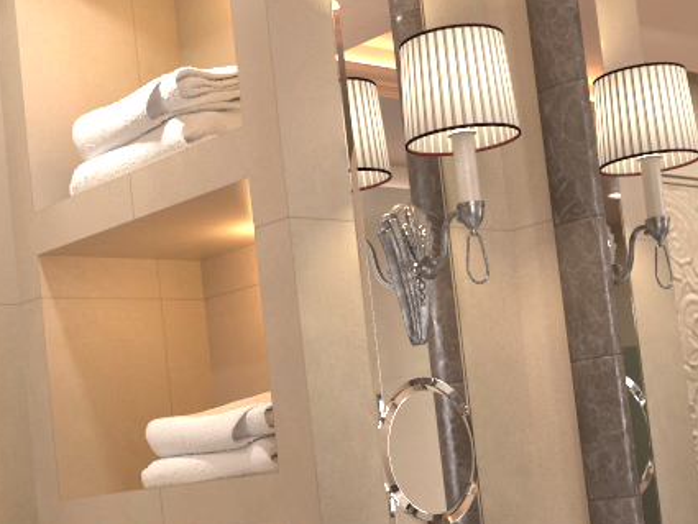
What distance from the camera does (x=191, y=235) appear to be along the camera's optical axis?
2.61 m

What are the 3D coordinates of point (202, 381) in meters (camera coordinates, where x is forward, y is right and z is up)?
(2.83, -0.29, -0.23)

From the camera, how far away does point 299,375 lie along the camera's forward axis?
6.89 feet

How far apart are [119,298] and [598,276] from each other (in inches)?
36.6

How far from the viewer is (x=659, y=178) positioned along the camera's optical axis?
2.24 m

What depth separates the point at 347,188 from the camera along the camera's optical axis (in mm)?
2226

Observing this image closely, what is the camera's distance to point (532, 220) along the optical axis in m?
2.44

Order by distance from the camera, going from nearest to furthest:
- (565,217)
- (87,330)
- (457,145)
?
(457,145) < (565,217) < (87,330)

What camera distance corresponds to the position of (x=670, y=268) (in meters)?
2.22

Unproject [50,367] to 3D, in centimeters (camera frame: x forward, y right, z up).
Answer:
(260, -54, -19)

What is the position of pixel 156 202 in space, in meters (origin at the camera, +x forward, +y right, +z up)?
(2.36, -0.31, 0.10)

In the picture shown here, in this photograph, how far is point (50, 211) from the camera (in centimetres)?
259

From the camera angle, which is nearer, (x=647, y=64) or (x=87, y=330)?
(x=647, y=64)

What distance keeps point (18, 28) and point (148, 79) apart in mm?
294

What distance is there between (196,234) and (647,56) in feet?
2.75

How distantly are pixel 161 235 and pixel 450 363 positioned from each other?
1.96 feet

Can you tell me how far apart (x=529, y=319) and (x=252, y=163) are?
0.56m

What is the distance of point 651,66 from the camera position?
226cm

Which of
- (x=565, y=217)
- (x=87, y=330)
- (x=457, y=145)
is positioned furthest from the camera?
(x=87, y=330)

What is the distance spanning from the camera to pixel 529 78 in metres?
2.46

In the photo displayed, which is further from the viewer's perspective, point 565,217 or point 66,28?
point 66,28

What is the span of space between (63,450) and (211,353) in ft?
1.30

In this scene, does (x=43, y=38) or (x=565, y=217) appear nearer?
(x=565, y=217)
